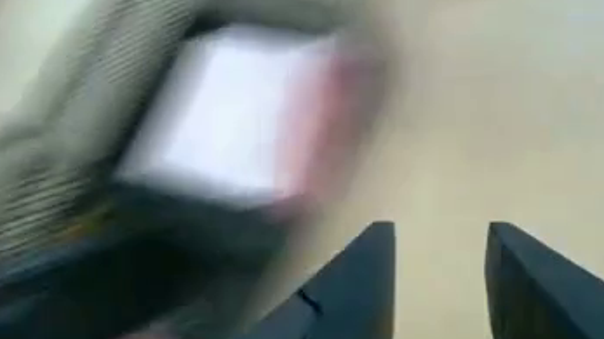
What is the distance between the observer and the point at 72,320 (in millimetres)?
216

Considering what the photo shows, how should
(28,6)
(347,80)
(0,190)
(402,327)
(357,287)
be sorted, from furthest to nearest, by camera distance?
(28,6), (0,190), (347,80), (402,327), (357,287)

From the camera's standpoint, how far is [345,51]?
0.779ft

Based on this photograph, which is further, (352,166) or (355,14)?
(355,14)

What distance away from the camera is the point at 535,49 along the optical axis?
0.242m

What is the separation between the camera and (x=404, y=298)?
0.704 feet

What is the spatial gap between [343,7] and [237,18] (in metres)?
0.051

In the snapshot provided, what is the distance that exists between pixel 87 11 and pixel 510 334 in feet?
0.925

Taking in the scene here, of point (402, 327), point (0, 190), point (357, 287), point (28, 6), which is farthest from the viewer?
point (28, 6)

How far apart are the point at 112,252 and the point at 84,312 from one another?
0.023 metres

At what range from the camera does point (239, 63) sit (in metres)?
0.263

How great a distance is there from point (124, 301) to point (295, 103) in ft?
0.344

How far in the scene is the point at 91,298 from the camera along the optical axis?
0.222 m

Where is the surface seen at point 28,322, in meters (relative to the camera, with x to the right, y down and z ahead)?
(-0.092, 0.052, 0.206)

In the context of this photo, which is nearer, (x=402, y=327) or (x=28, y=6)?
(x=402, y=327)

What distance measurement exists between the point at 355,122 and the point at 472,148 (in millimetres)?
52

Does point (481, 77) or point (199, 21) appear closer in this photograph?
point (481, 77)

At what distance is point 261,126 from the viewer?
9.82 inches

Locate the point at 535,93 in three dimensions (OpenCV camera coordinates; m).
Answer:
(0.103, -0.034, 0.235)

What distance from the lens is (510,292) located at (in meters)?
0.085

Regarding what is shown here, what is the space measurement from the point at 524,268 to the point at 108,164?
0.689ft

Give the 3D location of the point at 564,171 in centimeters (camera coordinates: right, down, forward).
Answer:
(10.9, 0.1, 22.1)

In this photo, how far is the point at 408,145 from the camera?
0.786 ft
